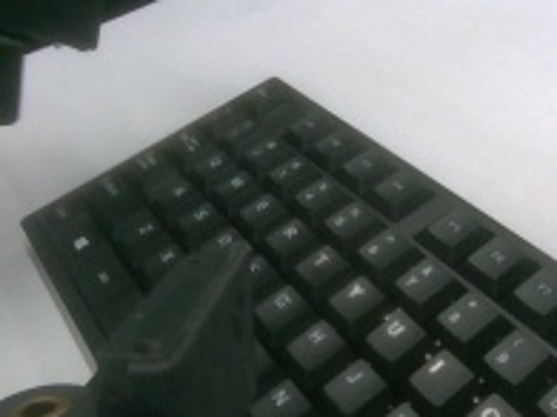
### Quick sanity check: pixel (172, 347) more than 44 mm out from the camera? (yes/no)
yes

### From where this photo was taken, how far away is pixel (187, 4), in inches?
~16.7 in

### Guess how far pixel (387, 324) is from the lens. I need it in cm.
~17.7 cm

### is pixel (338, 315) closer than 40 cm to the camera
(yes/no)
yes

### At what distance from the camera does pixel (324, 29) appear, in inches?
~14.3 in

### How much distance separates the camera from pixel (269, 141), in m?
~0.257 m

